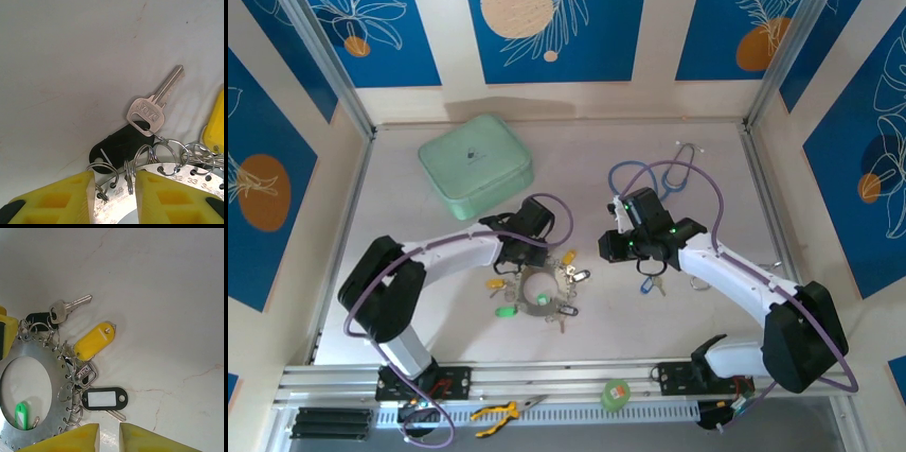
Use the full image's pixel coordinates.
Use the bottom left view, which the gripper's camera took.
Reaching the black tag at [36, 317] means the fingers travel 8 centimeters left, 0 centimeters up and 17 centimeters forward.
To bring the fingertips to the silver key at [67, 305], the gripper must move 5 centimeters left, 2 centimeters up and 16 centimeters forward.
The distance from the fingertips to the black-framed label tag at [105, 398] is 12 centimeters.
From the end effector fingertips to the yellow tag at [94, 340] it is 13 centimeters.
